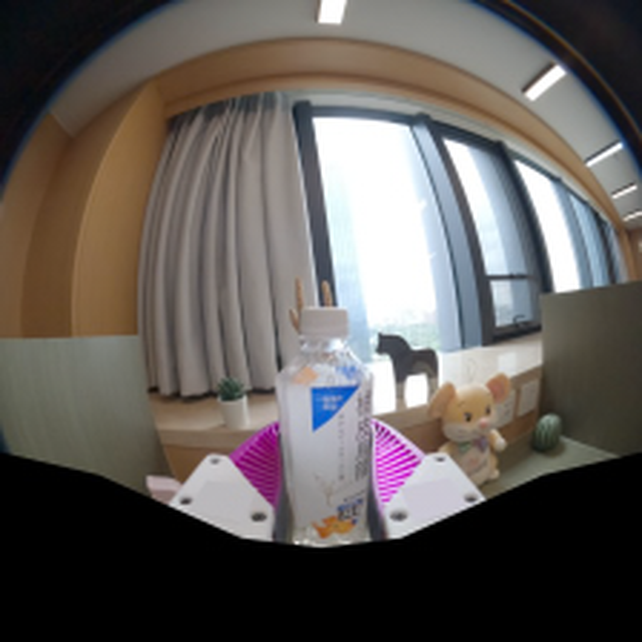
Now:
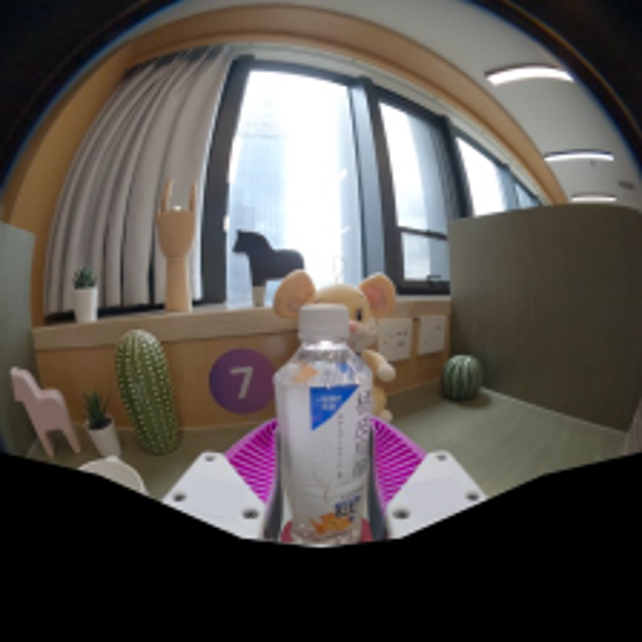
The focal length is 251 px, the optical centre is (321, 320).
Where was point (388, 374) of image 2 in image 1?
[501, 445]
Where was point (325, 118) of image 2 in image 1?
[401, 166]
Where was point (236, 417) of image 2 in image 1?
hidden
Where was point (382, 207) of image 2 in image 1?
[472, 259]
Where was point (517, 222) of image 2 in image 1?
[591, 298]
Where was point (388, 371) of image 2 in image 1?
[501, 443]
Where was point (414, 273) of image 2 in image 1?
[503, 319]
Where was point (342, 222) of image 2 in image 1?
[437, 276]
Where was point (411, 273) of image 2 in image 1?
[501, 320]
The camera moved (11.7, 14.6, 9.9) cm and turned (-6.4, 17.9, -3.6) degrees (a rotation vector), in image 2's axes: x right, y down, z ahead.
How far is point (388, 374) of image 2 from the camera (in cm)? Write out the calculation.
In image 1: (501, 445)
Lens distortion: too large to triangulate
Estimated depth ≈ 38.4 cm
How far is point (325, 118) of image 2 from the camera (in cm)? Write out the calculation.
In image 1: (401, 166)
Lens distortion: too large to triangulate
Estimated depth ≈ 104.1 cm
